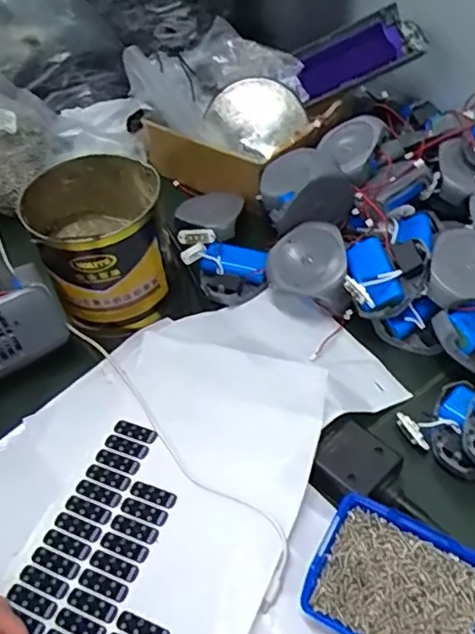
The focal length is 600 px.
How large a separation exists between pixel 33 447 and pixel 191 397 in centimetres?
13.9

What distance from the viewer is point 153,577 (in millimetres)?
411

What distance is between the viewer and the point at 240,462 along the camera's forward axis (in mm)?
447

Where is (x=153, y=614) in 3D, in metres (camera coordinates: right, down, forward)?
(-0.057, 0.201, 0.393)

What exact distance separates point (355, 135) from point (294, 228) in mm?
119

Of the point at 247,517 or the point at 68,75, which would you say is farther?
the point at 68,75

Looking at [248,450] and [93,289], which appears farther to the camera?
[93,289]

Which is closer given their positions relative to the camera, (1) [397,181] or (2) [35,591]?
(2) [35,591]

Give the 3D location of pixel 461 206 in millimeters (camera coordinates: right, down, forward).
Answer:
(216, -106, 586)

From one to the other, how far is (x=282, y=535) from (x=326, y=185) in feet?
0.985

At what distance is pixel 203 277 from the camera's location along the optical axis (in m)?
0.591

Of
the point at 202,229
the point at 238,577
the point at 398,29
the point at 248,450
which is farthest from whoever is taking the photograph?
the point at 398,29

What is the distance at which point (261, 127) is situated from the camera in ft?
2.194

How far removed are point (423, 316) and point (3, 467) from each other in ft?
1.251

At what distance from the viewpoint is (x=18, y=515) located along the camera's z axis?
1.481ft

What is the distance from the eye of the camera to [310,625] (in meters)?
0.386

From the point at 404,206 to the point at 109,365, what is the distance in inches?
12.24

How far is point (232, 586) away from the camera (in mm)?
398

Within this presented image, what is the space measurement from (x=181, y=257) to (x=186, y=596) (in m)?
0.303

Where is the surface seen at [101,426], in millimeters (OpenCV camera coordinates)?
(-113, 92, 493)

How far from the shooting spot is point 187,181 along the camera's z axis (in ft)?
2.190

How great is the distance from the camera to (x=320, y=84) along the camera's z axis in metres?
0.712

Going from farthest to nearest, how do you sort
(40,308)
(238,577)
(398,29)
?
(398,29), (40,308), (238,577)
